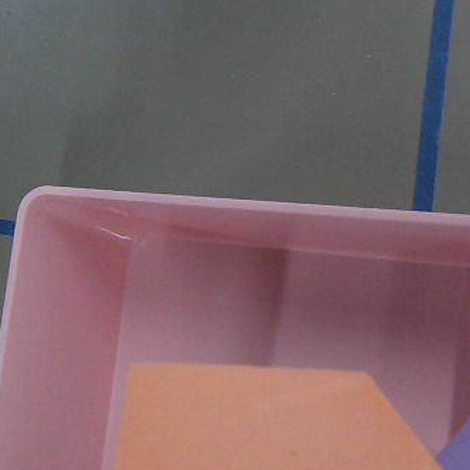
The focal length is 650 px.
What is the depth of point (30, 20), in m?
0.463
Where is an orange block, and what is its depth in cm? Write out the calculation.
Pixel: (239, 456)
Edge pixels: (118, 455), (431, 455)
Size in pixels = 431 − 118 = 313 px
Real size ≈ 4.9 cm
Distance = focal length × real size ÷ size in pixels = 650 × 4.9 ÷ 313 = 10.2 cm
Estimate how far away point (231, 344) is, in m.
0.371
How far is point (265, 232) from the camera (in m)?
0.327
